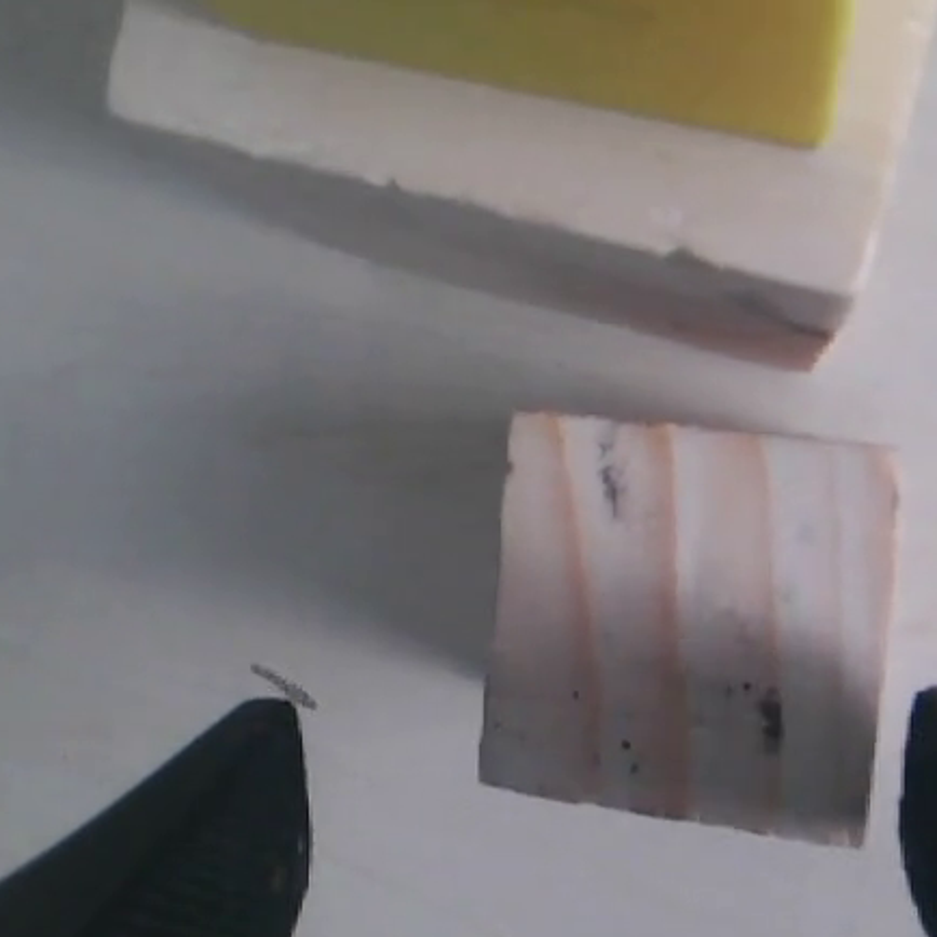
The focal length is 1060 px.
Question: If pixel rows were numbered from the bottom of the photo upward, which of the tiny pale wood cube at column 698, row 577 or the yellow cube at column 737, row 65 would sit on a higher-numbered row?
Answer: the yellow cube

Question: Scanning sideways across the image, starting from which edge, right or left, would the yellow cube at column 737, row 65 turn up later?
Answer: left

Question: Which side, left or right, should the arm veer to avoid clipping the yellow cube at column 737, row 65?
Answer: left

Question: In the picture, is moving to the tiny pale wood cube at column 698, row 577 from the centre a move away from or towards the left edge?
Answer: away from

